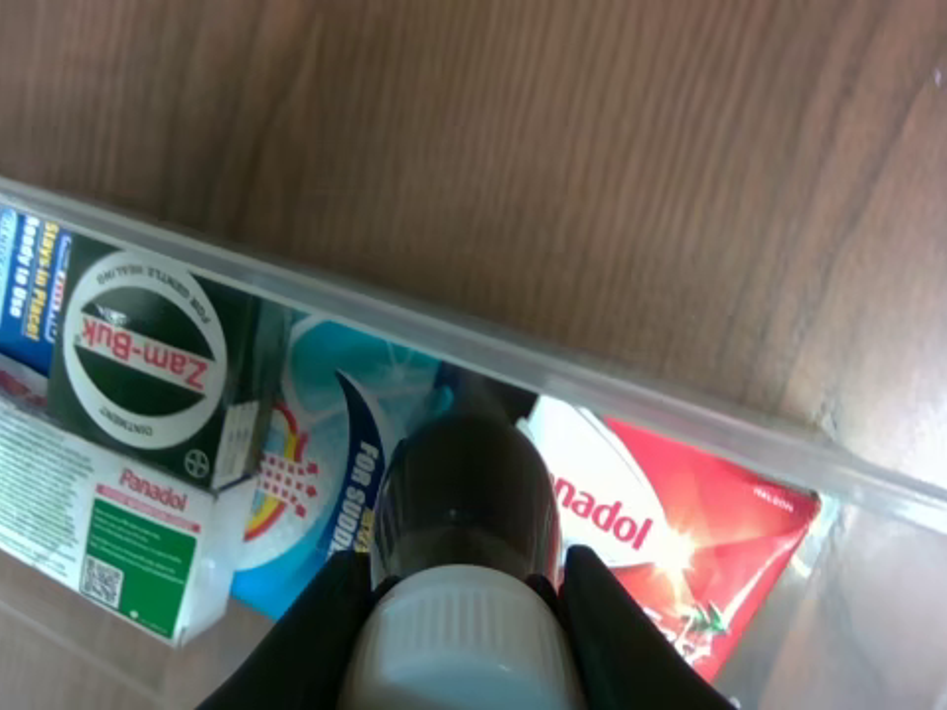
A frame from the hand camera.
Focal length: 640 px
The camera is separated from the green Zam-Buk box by 17.8cm.
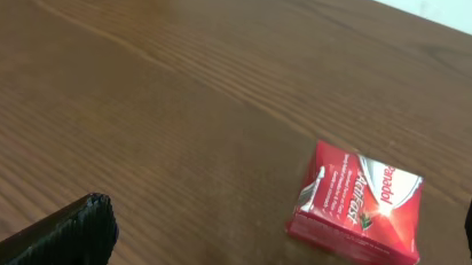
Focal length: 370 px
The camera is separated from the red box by 24.9cm.
